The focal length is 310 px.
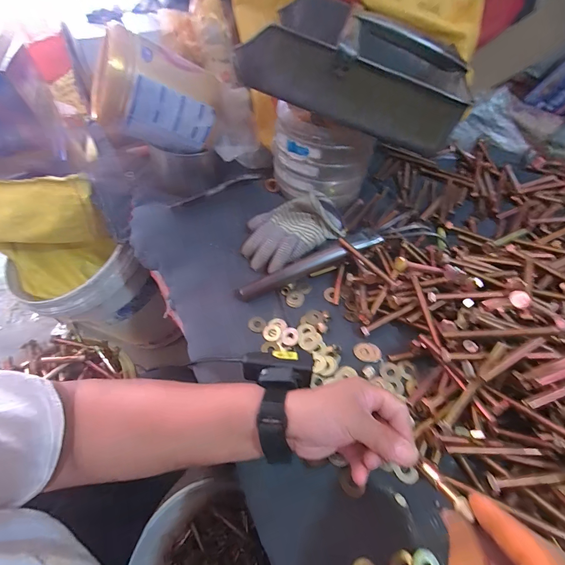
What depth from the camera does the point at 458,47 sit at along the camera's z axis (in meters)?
0.513

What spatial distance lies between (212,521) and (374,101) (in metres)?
0.745

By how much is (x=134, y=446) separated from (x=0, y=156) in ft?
2.760

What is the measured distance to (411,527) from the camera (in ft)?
0.964

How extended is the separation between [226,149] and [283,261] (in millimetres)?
218

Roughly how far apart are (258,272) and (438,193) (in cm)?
36.2

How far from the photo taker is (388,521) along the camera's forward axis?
0.296 m

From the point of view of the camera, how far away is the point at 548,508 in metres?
0.273

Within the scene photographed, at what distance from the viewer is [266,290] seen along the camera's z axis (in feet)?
1.495

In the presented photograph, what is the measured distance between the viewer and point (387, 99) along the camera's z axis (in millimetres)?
396

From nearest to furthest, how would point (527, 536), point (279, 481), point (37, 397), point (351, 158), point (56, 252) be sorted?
point (527, 536) < point (37, 397) < point (279, 481) < point (351, 158) < point (56, 252)

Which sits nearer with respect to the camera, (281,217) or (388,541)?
(388,541)

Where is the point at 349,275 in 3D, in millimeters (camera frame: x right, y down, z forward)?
(93, -10, 435)

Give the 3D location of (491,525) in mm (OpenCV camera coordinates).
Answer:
(132, 154, 198)

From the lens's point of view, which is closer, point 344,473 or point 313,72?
point 344,473

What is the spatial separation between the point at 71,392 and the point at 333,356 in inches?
11.22

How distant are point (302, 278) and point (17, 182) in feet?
1.808

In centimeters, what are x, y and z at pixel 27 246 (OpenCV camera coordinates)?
(-56.0, -7.8, 68.9)

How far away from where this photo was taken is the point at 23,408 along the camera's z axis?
0.264 m

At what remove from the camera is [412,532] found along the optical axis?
0.957ft

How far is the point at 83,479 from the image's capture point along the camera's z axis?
304 mm

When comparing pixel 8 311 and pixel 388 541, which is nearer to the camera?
pixel 388 541

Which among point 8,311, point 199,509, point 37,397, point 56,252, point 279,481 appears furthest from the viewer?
point 8,311
